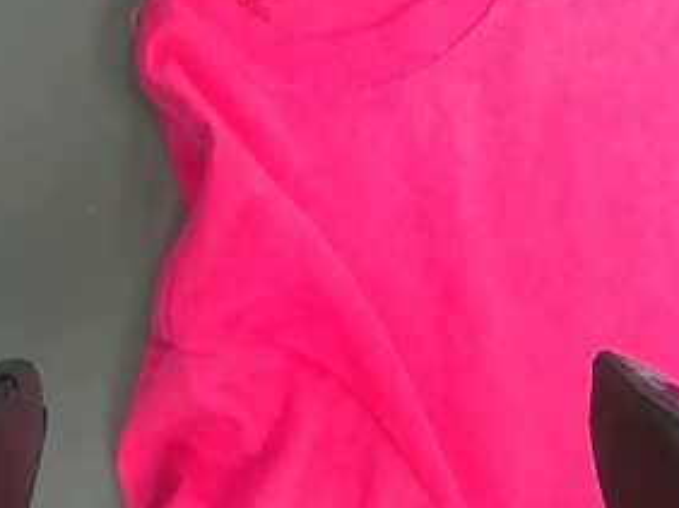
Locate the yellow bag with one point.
No yellow bag in this image.
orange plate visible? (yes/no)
No.
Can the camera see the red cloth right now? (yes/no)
Yes.
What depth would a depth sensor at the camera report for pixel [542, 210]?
30.6 cm.
